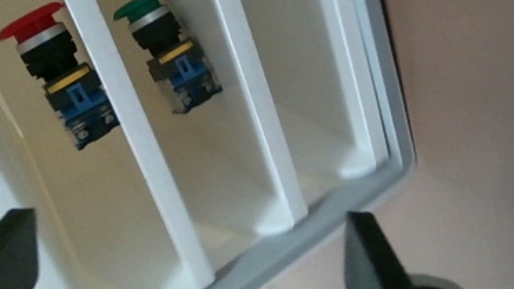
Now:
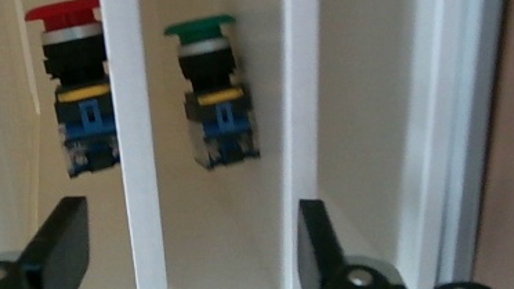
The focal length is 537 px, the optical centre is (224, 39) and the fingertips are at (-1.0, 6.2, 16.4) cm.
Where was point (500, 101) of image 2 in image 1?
out of view
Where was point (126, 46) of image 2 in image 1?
[93, 25]
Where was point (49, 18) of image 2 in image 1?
[18, 32]
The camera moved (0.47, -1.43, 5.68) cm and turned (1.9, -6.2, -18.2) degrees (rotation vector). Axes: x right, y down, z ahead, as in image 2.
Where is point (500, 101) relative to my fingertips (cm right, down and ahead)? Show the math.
Same point in image 1: out of view, so can't triangulate
Depth by eye ≈ 23.0 cm
Right of the camera ≈ 12.0 cm
Down from the camera ≈ 2.7 cm
From the fingertips = (right, down, depth) - fingertips = (12.0, 2.7, 23.0) - (-1.0, 6.2, 16.4) = (13.0, -3.5, 6.6) cm
Between the fingers? no
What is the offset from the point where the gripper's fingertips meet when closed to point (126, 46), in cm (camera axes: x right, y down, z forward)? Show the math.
Same point in image 1: (93, 25)
Lens distortion: small
Without the rotation = (93, 25) rotated by (-1.9, 6.2, 18.2) degrees = (160, 12)
Parallax in x = 160 - 126 = 34 px
Pixels from centre = 160 - 224 = -64 px
Depth = (focal length · move right - pixels from centre · move ahead) / parallax = (537 · 0.47 - (-64) · 5.68) / 34 = (252.39 - (-363.52)) / 34 = 615.91 / 34 = 18.1 cm
Right of the camera = (x - centre x) · depth / focal length = (126 - 224) · 18.1 / 537 = -3.3 cm
Down from the camera = (y - centre y) · depth / focal length = (46 - 39) · 18.1 / 537 = 0.2 cm
From the fingertips = (right, down, depth) - fingertips = (-3.3, 0.2, 18.1) - (-1.0, 6.2, 16.4) = (-2.3, -6.0, 1.7) cm
Between the fingers? no
